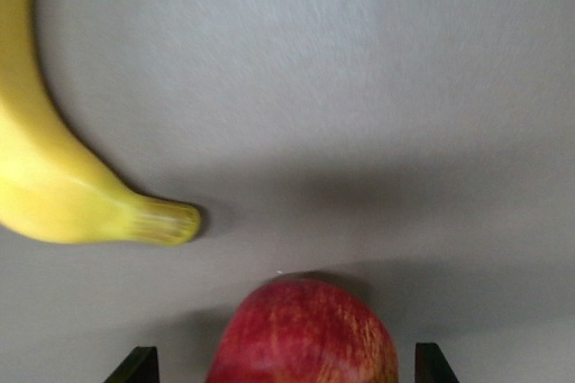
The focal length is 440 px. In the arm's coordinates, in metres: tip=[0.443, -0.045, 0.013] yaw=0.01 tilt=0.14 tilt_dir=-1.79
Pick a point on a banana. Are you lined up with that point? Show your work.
Banana: at (25, 171)
Spot straight below the gripper: (289, 354)
Offset right in the image ≈ -0.086 m
Offset up in the image ≈ 0.073 m
Image right, in the arm's axes = (cos(yaw), sin(yaw)) = (cos(0.01), sin(0.01)) = (1.000, 0.010)
Image up, in the arm's axes = (-sin(yaw), cos(yaw)) = (-0.010, 1.000)
Move = offset right × image right + offset up × image up = -0.086 × (1.000, 0.010) + 0.073 × (-0.010, 1.000) = (-0.087, 0.072) m
Goal = tip + move = (0.443, -0.045) + (-0.087, 0.072) = (0.356, 0.027) m
Length of the move = √((-0.087)² + 0.072²) = 0.113 m
Lined up (within 0.02 m)? 0.113 ≥ 0.02, so no
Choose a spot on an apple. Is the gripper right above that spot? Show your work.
Apple: at (302, 381)
Spot straight below the gripper: (289, 354)
Offset right in the image ≈ 0.007 m
Offset up in the image ≈ 0.014 m (measured parallel to the ground, though from here the point appears below the landing spot)
Image right, in the arm's axes = (cos(yaw), sin(yaw)) = (cos(0.01), sin(0.01)) = (1.000, 0.010)
Image up, in the arm's axes = (-sin(yaw), cos(yaw)) = (-0.010, 1.000)
Move = offset right × image right + offset up × image up = 0.007 × (1.000, 0.010) + 0.014 × (-0.010, 1.000) = (0.007, 0.014) m
Goal = tip + move = (0.443, -0.045) + (0.007, 0.014) = (0.450, -0.031) m
Length of the move = √(0.007² + 0.014²) = 0.016 m
Lined up (within 0.02 m)? 0.016 < 0.02, so yes
